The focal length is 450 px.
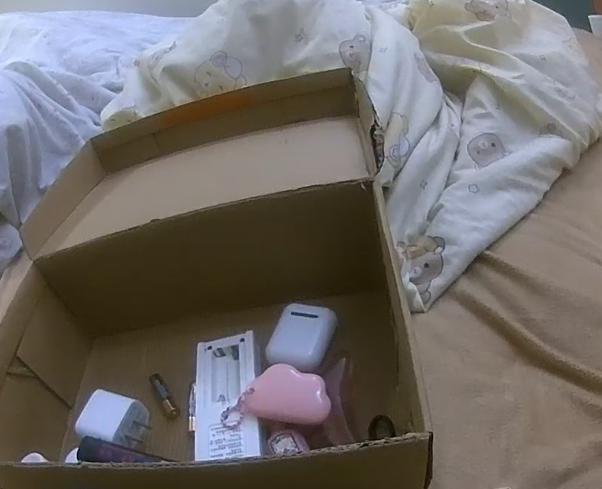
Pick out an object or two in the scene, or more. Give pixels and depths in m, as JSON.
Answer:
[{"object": "white earbud case", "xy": [301, 335], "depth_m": 0.313}, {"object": "dark tube", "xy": [122, 452], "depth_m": 0.264}, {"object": "pink cloud-shaped case", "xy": [294, 397], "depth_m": 0.261}, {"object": "battery", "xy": [164, 397], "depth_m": 0.313}, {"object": "white charger plug", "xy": [107, 415], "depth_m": 0.287}, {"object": "long white remote-like case", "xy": [228, 397], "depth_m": 0.284}]

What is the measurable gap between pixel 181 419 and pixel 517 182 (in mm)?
356

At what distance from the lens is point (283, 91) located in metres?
0.440

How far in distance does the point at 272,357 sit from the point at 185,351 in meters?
0.086

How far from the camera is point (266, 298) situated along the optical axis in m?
0.365

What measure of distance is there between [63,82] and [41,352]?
639mm

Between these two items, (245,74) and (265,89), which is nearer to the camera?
(265,89)

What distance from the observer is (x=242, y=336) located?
1.069 ft

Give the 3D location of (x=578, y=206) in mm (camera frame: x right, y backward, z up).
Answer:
(268, -383, 54)

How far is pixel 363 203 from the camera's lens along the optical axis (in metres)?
0.304

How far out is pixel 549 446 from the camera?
0.220m

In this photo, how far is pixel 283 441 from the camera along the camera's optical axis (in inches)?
10.08

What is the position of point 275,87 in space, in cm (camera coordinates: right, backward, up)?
(-2.4, -43.9, 16.2)

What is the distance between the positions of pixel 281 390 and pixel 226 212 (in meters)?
0.128

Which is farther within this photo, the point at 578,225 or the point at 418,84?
the point at 418,84

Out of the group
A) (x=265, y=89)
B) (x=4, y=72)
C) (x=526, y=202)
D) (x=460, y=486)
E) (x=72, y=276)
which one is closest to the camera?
(x=460, y=486)

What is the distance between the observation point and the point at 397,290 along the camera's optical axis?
221 mm

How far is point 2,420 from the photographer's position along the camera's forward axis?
0.252 m
